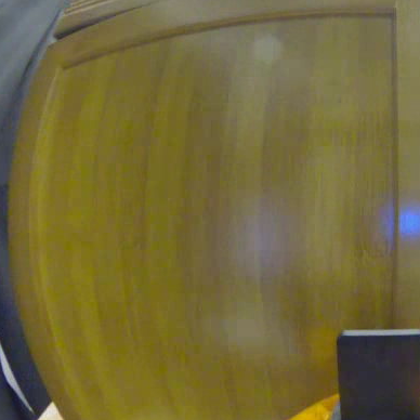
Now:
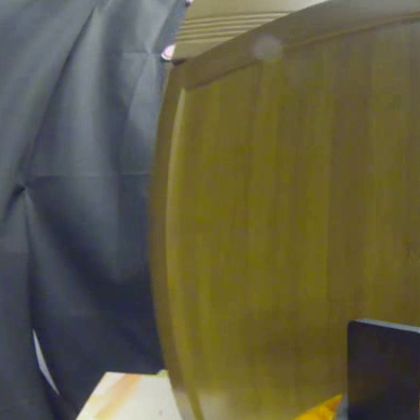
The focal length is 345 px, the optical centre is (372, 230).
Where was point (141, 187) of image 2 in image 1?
hidden
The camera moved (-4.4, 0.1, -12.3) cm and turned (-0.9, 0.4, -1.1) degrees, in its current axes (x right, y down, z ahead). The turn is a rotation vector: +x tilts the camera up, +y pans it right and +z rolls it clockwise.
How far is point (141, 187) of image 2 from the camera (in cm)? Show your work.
In image 1: hidden, so can't triangulate
Depth by eye ≈ 68.7 cm
